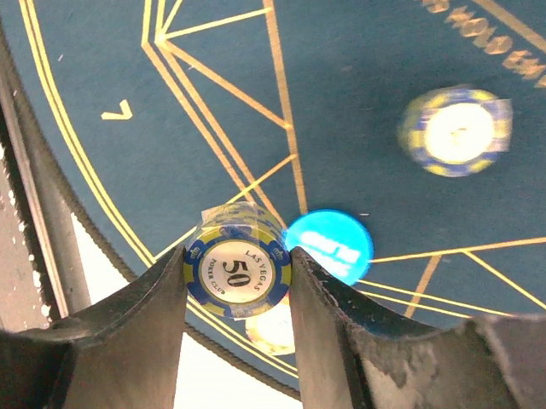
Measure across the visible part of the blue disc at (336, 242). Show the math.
Real size ≈ 5.0 cm
Endpoints: (297, 220), (371, 263)
Size in pixels = √((371 − 297)² + (263 − 220)²) = 86 px
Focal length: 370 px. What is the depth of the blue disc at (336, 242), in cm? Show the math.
Distance from the camera = focal length × real size ÷ size in pixels = 370 × 5.0 ÷ 86 = 21.5 cm
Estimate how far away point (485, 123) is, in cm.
16.5
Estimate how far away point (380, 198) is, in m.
0.204
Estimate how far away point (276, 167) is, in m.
0.207
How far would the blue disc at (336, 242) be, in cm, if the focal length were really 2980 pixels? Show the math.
Distance from the camera = focal length × real size ÷ size in pixels = 2980 × 5.0 ÷ 86 = 173.3 cm
